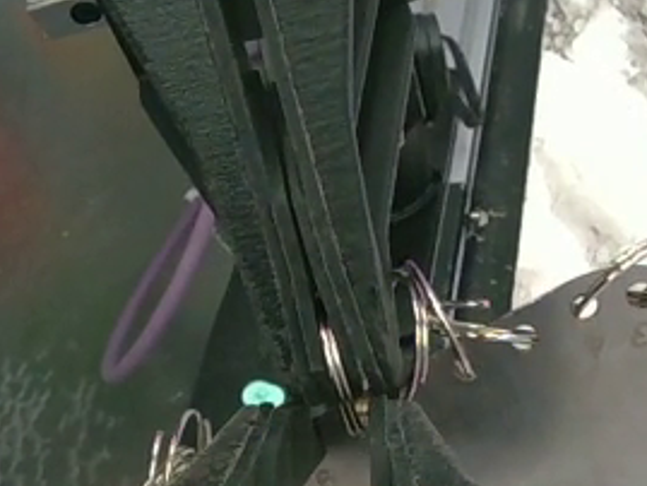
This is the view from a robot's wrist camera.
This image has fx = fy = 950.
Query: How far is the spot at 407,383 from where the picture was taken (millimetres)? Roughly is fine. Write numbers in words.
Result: one hundred forty-four millimetres
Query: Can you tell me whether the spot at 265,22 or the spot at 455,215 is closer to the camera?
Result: the spot at 265,22
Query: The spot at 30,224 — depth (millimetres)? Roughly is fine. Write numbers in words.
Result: six hundred one millimetres
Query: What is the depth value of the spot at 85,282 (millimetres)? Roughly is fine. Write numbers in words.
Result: five hundred fifty-six millimetres
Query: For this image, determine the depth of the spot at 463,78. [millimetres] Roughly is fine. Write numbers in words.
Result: five hundred sixty-two millimetres
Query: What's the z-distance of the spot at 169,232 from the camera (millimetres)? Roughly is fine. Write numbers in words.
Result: five hundred sixty-five millimetres
